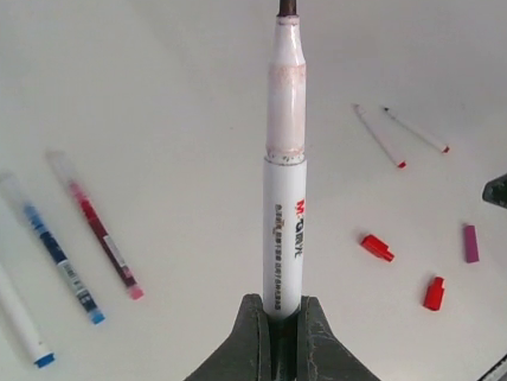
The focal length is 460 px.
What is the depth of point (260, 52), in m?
0.48
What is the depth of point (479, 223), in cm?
51.2
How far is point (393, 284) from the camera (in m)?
0.46
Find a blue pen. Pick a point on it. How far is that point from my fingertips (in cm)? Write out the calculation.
Where the fingertips would meet: pixel (282, 306), depth ≈ 14.9 cm
Blue pen: pixel (7, 182), depth ≈ 38.1 cm
Forward = object depth − fingertip depth = 38.1 − 14.9 = 23.2 cm
Right of the fingertips ≈ -23.2 cm
Down from the fingertips ≈ -7.4 cm
Total distance = √(forward² + right² + down²) = √(23.2² + (-23.2)² + (-7.4)²) = 33.6 cm
